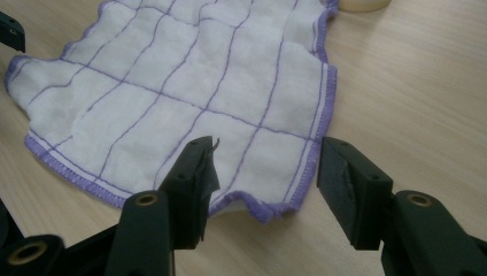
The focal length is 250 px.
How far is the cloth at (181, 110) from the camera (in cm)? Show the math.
True span ≈ 25.0 cm
Opposite edges: (26, 110), (331, 110)
Apparent span = 331 - 26 = 305 px
Depth = focal length · true span / apparent span = 250 · 25.0 / 305 = 20.5 cm
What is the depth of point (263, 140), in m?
0.174
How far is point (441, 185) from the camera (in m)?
0.146
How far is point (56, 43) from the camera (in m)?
0.258
